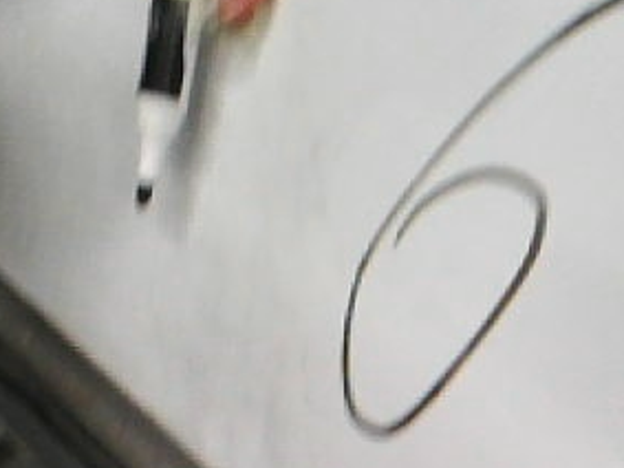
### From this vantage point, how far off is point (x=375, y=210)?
The depth is 0.293 m.

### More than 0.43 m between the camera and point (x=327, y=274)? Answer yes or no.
No

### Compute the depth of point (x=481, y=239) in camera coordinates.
I'd estimate 0.271 m.

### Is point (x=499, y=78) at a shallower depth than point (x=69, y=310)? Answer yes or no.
Yes

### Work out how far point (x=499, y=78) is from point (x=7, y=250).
0.215 m

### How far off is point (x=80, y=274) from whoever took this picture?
Around 0.377 m.

